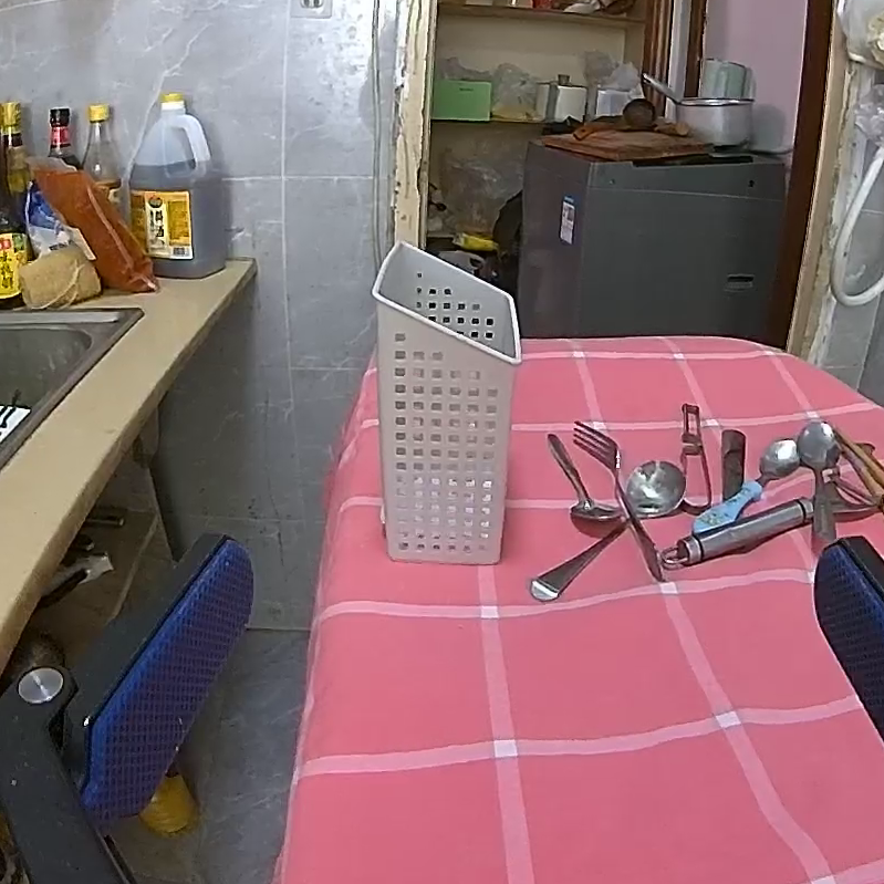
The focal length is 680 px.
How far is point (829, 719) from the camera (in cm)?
27.6
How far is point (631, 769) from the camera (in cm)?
25.2
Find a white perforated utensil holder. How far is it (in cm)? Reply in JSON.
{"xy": [449, 335], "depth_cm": 34.0}
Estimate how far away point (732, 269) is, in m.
1.513
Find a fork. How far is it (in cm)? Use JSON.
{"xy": [591, 440], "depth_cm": 55.2}
